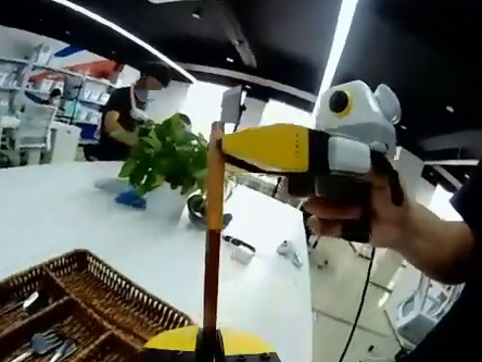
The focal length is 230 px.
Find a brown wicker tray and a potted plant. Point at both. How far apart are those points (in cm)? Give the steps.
Brown wicker tray: pixel (105, 325), depth ≈ 24.9 cm
Potted plant: pixel (166, 164), depth ≈ 64.0 cm
Difference in the image plane ≈ 28.9 cm
Depth difference = 64.0 - 24.9 = 39.1 cm
Distance = √(difference in the image plane² + depth difference²) = √(28.9² + 39.1²) = 48.6 cm
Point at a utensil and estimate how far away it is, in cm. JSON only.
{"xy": [50, 340], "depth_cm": 21.8}
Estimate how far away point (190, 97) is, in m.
5.123
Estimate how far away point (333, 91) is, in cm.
16.8
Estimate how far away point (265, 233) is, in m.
0.960
